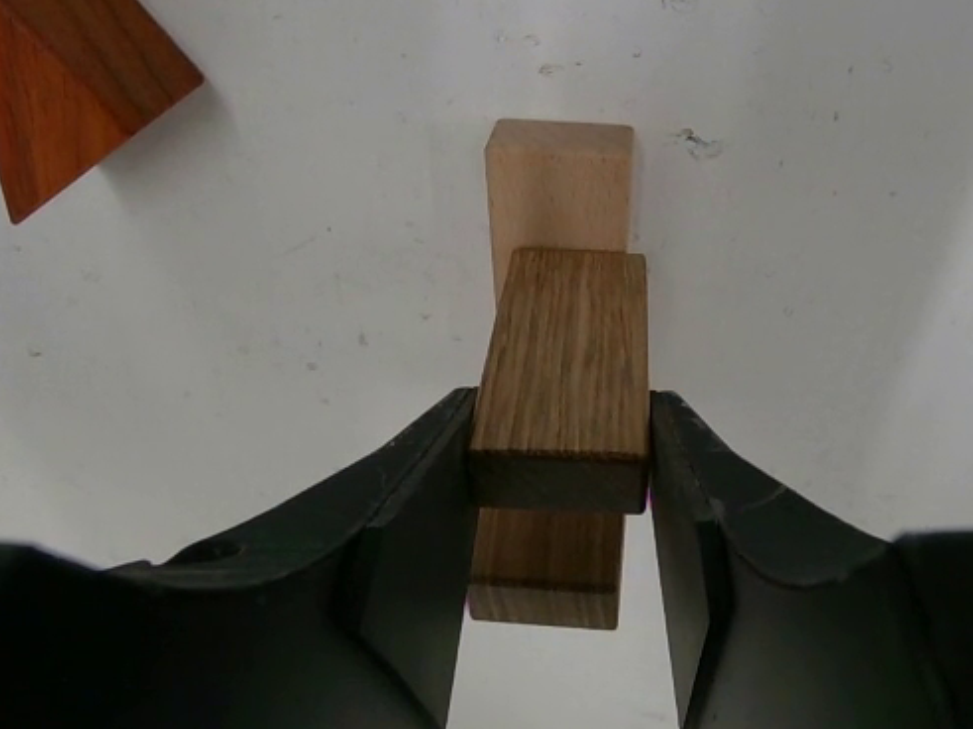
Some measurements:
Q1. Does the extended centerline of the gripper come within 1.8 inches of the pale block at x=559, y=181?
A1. yes

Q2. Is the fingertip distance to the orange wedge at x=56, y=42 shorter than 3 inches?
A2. no

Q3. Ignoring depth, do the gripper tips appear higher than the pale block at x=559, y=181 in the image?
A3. no

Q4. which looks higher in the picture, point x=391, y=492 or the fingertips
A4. the fingertips

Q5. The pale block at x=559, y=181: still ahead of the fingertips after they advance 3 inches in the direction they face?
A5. no

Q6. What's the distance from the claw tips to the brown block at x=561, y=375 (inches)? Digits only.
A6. 0.5

